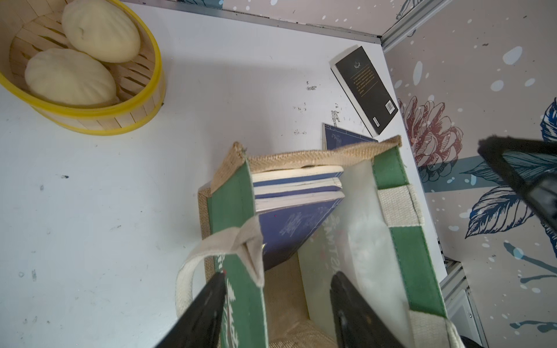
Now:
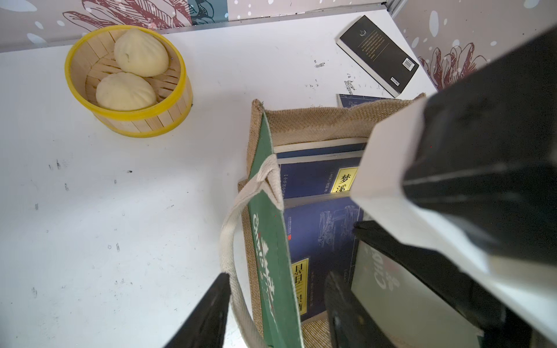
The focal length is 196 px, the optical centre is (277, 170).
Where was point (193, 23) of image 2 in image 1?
[179, 1]
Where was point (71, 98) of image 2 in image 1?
out of view
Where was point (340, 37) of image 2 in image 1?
[336, 64]
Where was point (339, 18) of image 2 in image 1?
[337, 41]
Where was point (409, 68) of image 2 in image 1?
[390, 111]
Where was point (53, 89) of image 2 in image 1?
out of view
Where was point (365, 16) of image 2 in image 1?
[361, 48]
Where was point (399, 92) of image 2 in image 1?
[377, 133]
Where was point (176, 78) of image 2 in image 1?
[147, 69]
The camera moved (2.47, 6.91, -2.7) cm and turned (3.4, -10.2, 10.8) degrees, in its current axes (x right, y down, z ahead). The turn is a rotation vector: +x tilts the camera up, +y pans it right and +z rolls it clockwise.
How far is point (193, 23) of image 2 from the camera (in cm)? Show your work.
In image 1: (179, 1)
Lens distortion: small, but non-square pixels can throw off triangulation
Depth ≈ 45.9 cm
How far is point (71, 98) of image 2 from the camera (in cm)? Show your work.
In image 1: out of view, so can't triangulate
Depth ≈ 33.4 cm
